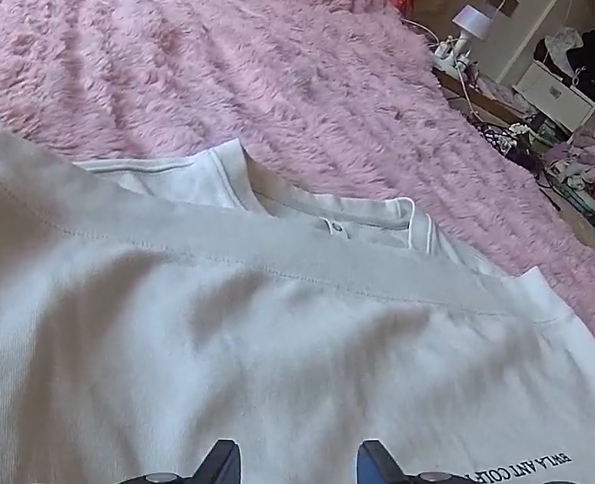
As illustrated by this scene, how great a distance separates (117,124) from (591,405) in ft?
1.348

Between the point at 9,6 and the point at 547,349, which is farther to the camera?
the point at 9,6

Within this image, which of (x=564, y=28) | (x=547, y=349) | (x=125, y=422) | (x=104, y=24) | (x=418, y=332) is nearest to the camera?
(x=125, y=422)

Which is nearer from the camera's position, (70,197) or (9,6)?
(70,197)

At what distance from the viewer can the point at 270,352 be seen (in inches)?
10.45

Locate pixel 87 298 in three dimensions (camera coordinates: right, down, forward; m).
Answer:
(-0.088, 0.022, 0.229)

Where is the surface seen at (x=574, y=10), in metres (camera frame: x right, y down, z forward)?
(1.326, -1.166, 2.410)

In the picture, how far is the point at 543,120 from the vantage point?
8.086 feet

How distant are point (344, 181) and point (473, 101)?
1.142 m

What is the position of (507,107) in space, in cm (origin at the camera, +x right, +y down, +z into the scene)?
(59.2, -39.5, 153.3)

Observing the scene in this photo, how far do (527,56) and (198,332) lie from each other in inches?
107.96

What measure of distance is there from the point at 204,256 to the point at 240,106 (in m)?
0.276

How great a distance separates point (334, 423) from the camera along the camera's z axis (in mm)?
245

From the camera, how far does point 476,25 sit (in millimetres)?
1427

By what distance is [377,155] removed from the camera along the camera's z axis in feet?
1.963

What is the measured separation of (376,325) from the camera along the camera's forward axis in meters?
0.326

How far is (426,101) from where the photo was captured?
998 mm

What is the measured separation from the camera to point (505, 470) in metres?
0.273

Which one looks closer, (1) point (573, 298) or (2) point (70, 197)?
(2) point (70, 197)

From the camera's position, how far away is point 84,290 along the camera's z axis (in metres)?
0.230

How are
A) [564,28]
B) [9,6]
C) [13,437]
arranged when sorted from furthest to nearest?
[564,28]
[9,6]
[13,437]

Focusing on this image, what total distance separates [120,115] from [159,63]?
149 millimetres

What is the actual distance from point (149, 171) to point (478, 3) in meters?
2.378
